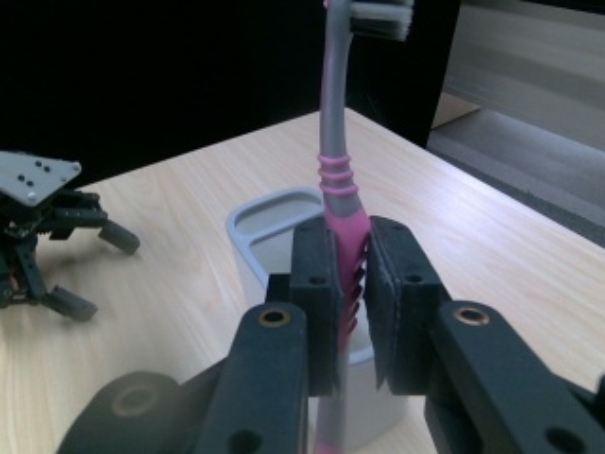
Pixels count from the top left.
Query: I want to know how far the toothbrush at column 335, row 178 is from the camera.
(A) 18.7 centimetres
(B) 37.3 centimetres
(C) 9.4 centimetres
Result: (C)
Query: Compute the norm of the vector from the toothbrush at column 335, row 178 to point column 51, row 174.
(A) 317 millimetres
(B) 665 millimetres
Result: (A)
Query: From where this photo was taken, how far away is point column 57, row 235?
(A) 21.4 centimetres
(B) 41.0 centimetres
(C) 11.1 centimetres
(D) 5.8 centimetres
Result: (B)
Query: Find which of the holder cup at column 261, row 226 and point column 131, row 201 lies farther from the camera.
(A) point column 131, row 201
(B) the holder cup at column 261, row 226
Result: (A)
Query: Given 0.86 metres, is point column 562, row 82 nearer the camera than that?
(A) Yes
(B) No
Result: (B)
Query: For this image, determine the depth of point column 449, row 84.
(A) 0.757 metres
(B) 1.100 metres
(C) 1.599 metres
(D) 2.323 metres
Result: (C)
